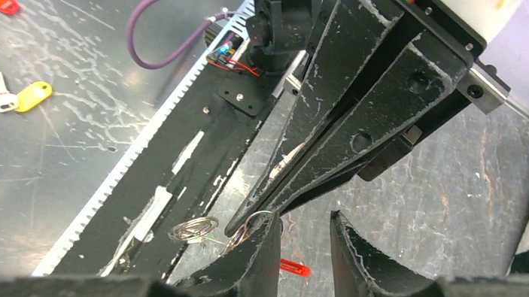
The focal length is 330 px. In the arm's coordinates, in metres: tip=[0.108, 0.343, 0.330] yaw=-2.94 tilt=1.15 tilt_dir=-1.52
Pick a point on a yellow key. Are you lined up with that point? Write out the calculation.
Yellow key: pixel (37, 92)
Where the gripper would land if it went straight down: (233, 245)
Error right in the picture ≈ -0.253 m
Error up in the picture ≈ 0.185 m
Picture right, in the arm's axes = (cos(yaw), sin(yaw)) = (cos(-2.94), sin(-2.94)) = (-0.980, -0.200)
Picture up, in the arm's axes = (-sin(yaw), cos(yaw)) = (0.200, -0.980)
Move = error right · picture right + error up · picture up = -0.253 · (-0.980, -0.200) + 0.185 · (0.200, -0.980) = (0.285, -0.131) m
New position = tip + move = (0.108, 0.343) + (0.285, -0.131) = (0.393, 0.212) m
Distance to move = √(0.285² + (-0.131)²) = 0.314 m
Lined up (within 0.02 m)? 0.314 ≥ 0.02, so no
